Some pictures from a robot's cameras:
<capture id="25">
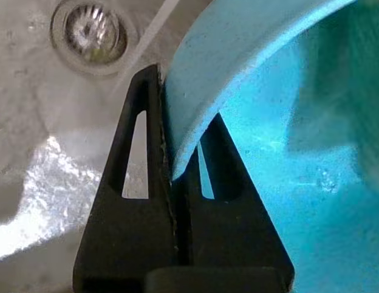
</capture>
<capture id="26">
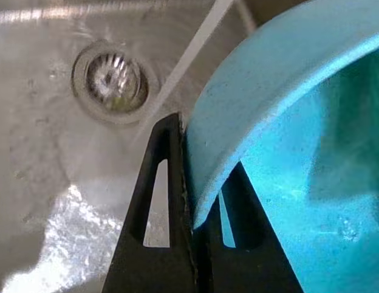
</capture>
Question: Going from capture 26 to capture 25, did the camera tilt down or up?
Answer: down

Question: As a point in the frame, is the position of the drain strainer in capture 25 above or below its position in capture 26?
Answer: above

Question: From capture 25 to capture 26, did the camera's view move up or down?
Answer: up

